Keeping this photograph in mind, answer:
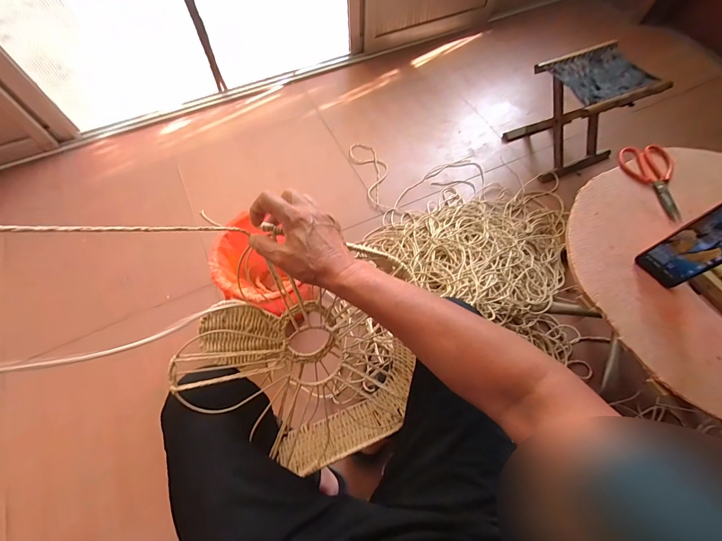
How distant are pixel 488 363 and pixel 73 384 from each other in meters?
1.048

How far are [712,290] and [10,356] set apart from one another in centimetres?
172.8

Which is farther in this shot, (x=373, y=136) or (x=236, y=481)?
(x=373, y=136)

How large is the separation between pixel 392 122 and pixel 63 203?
121.9 centimetres

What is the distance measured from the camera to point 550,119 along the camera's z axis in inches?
43.54

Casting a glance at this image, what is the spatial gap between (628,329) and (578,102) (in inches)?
30.97

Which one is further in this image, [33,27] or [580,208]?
[33,27]

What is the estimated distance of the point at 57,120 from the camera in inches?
47.57

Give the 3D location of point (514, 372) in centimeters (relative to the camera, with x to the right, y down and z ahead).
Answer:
(14.5, 9.6, 30.8)

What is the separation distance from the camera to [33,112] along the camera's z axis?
1.148 metres

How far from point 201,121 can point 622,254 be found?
1.486 meters

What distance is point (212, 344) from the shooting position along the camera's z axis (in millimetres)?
546

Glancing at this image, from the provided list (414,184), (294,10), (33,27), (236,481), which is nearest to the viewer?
(236,481)

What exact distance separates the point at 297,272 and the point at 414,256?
0.619 meters

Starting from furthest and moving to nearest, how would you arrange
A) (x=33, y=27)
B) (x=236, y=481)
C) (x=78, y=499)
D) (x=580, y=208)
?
(x=33, y=27) > (x=78, y=499) > (x=580, y=208) > (x=236, y=481)

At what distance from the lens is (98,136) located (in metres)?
1.288

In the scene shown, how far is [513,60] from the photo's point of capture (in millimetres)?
1443

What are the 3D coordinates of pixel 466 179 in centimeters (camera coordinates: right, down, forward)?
(38.1, -32.9, 117.6)

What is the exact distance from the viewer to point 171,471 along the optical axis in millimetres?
417

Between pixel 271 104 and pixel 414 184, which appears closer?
pixel 414 184

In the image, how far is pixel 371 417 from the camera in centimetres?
55.1

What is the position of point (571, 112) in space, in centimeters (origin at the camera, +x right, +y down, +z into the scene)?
(65.7, -49.3, 101.8)

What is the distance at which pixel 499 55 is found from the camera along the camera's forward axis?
1449mm
